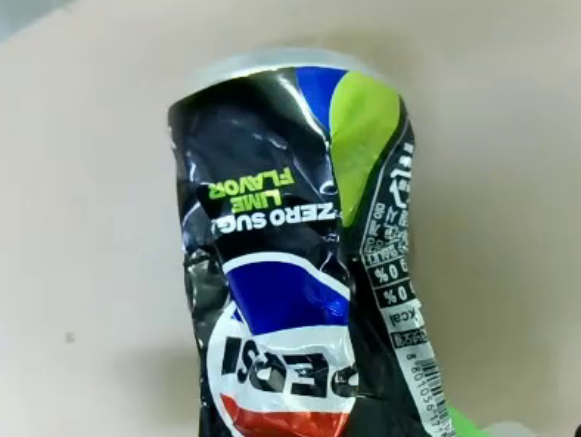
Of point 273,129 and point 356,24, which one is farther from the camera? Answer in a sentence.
The more distant is point 356,24.

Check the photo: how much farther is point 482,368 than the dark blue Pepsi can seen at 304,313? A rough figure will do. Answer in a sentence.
It's 5 centimeters deeper.

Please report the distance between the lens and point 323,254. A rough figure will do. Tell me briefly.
Approximately 10 centimeters.

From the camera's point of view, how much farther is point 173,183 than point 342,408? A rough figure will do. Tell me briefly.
By about 6 centimeters.

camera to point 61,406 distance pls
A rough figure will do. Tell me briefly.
17 centimeters from the camera.

